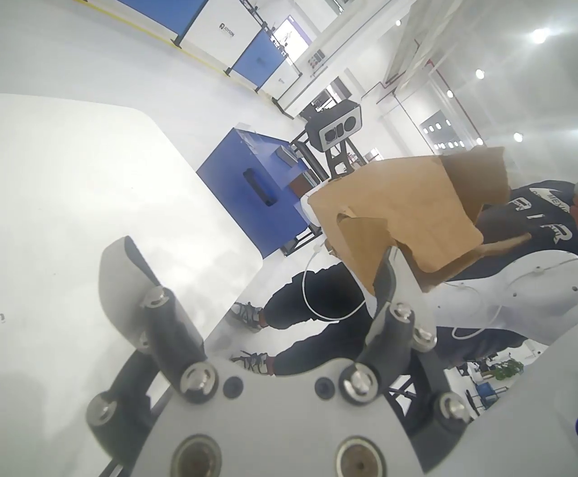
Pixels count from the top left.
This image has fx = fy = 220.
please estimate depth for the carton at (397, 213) 12.1 cm
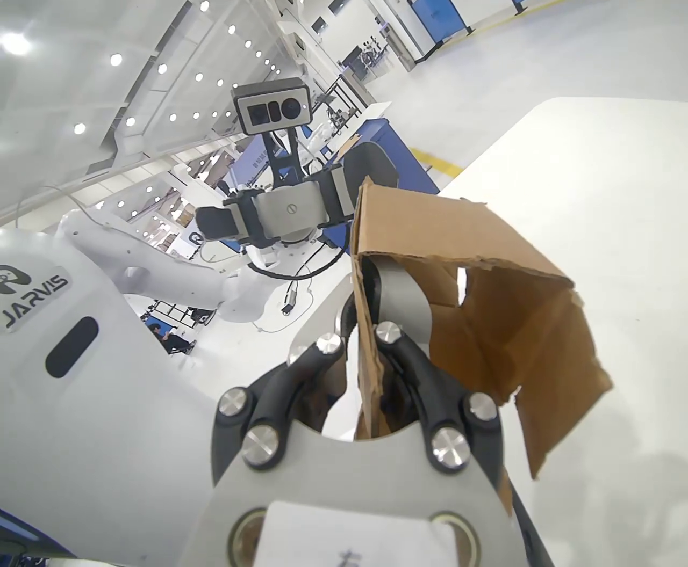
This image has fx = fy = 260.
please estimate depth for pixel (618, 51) 159.1 cm
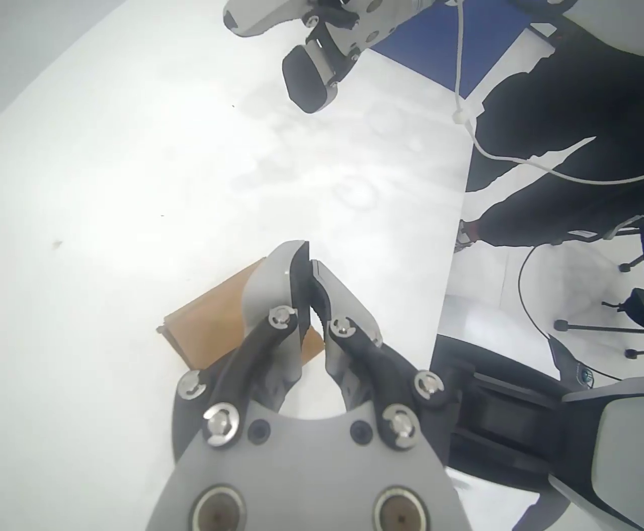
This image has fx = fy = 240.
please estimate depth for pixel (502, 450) 58.7 cm
